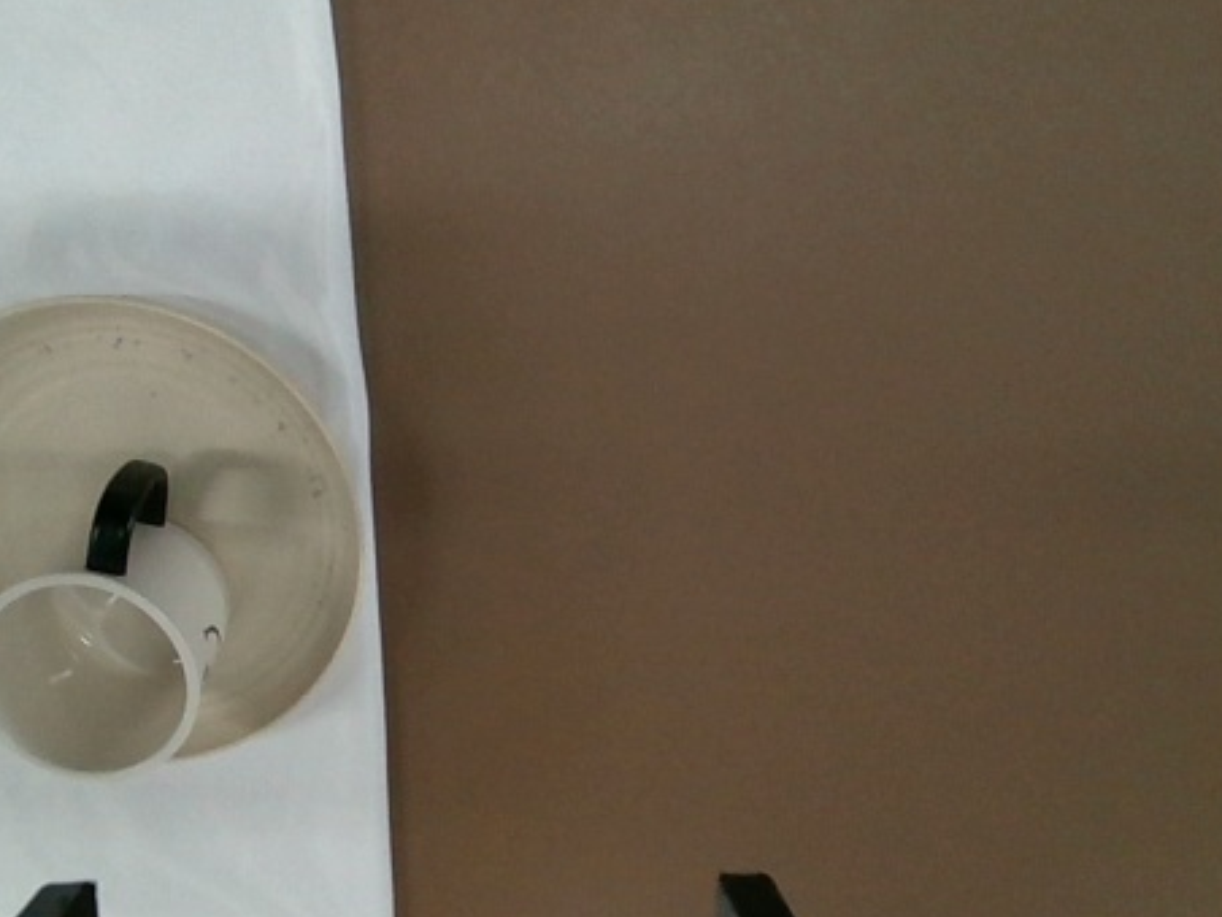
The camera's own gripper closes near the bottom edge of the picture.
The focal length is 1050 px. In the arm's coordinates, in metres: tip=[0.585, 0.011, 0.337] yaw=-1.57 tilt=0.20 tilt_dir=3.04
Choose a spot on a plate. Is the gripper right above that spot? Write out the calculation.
Plate: pixel (6, 431)
Going straight down, the gripper lands at: (463, 416)
Offset right in the image ≈ -0.212 m
Offset up in the image ≈ -0.003 m
Image right, in the arm's axes = (cos(yaw), sin(yaw)) = (cos(-1.57), sin(-1.57)) = (0.001, -1.000)
Image up, in the arm's axes = (-sin(yaw), cos(yaw)) = (1.000, 0.001)
Move = offset right × image right + offset up × image up = -0.212 × (0.001, -1.000) + (-0.003) × (1.000, 0.001) = (-0.003, 0.212) m
New position = tip + move = (0.585, 0.011) + (-0.003, 0.212) = (0.582, 0.223) m
Distance to move = √((-0.003)² + 0.212²) = 0.212 m
Lined up (within 0.02 m)? 0.212 ≥ 0.02, so no
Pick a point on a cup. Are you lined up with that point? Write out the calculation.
Cup: pixel (85, 661)
Going straight down, the gripper lands at: (463, 416)
Offset right in the image ≈ -0.187 m
Offset up in the image ≈ -0.117 m
Image right, in the arm's axes = (cos(yaw), sin(yaw)) = (cos(-1.57), sin(-1.57)) = (0.001, -1.000)
Image up, in the arm's axes = (-sin(yaw), cos(yaw)) = (1.000, 0.001)
Move = offset right × image right + offset up × image up = -0.187 × (0.001, -1.000) + (-0.117) × (1.000, 0.001) = (-0.117, 0.187) m
New position = tip + move = (0.585, 0.011) + (-0.117, 0.187) = (0.468, 0.198) m
Distance to move = √((-0.117)² + 0.187²) = 0.221 m
Lined up (within 0.02 m)? 0.221 ≥ 0.02, so no
